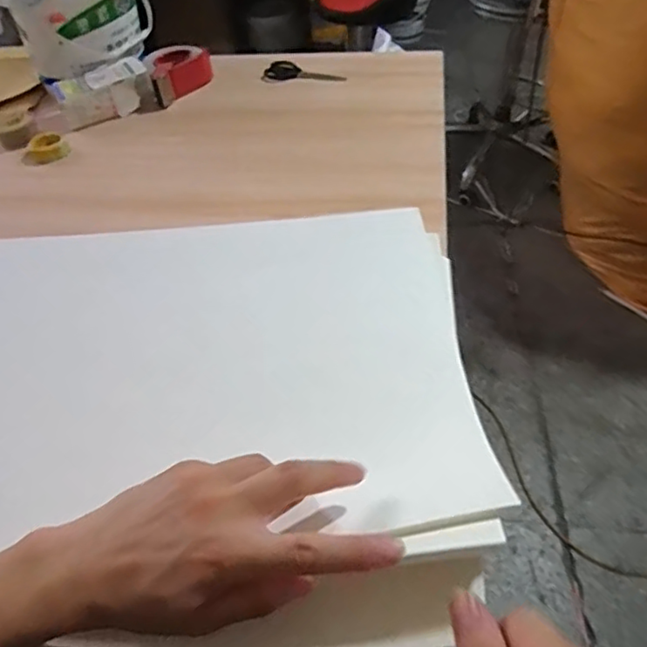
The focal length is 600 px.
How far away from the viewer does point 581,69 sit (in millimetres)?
1560

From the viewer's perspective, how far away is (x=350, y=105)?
3.528ft

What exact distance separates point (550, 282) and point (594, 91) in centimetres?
55.6

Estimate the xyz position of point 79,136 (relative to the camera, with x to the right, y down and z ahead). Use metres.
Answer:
(-0.441, -0.337, 1.046)

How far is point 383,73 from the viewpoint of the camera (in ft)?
3.751

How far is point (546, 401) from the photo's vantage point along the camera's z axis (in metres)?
1.563

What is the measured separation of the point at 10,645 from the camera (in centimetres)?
30.2

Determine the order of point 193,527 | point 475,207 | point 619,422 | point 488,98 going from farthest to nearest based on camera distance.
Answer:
1. point 488,98
2. point 475,207
3. point 619,422
4. point 193,527

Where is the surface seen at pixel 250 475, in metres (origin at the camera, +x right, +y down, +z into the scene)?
(-0.042, 0.086, 0.338)

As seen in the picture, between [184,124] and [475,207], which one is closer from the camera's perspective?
[184,124]

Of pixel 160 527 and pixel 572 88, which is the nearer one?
pixel 160 527

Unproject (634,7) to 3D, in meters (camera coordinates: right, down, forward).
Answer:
(0.671, -0.688, 1.355)

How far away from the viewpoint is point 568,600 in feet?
4.112

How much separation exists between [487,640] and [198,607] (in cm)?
14.3

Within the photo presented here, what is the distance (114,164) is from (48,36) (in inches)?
11.56

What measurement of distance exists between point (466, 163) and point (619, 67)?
716mm

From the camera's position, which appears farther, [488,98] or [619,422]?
[488,98]

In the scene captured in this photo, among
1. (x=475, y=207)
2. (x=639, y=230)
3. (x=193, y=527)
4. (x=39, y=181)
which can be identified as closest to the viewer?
(x=193, y=527)

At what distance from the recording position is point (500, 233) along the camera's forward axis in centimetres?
205.8

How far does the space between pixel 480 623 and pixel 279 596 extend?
10.1 centimetres

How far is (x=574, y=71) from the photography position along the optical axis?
5.191 feet

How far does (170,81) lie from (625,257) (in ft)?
4.363

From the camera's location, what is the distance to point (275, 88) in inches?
45.14
